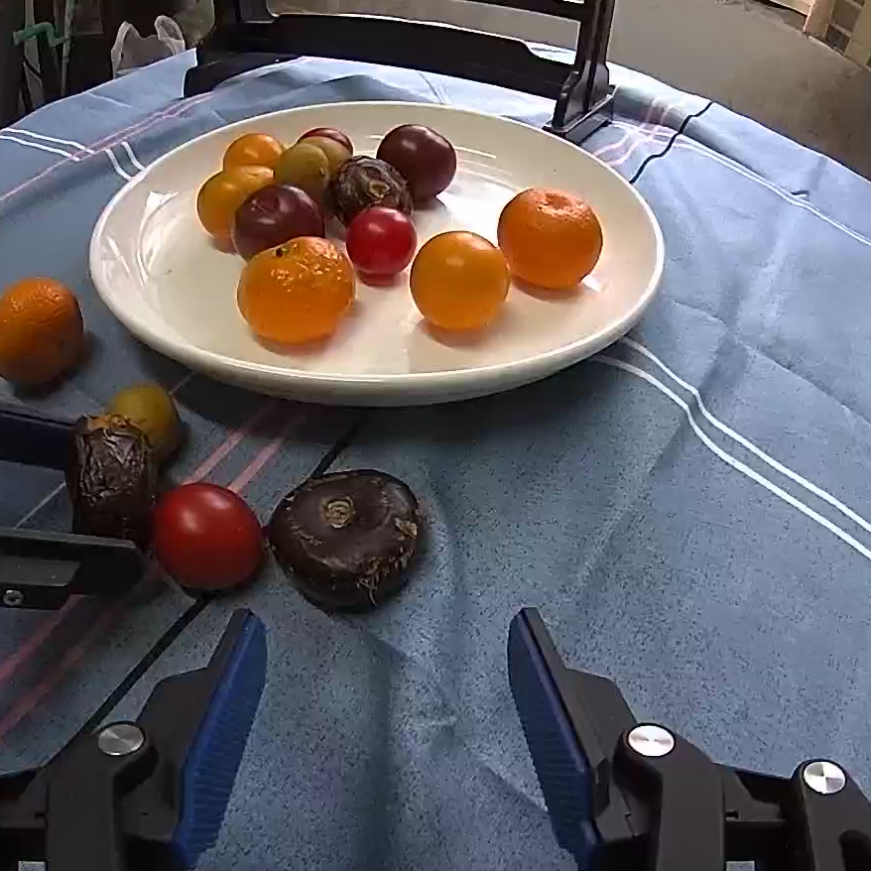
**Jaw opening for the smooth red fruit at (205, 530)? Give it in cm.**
around 3.0 cm

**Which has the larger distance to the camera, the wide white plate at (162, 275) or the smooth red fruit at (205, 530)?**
the wide white plate

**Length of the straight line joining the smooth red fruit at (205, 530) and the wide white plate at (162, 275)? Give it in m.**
around 0.152 m

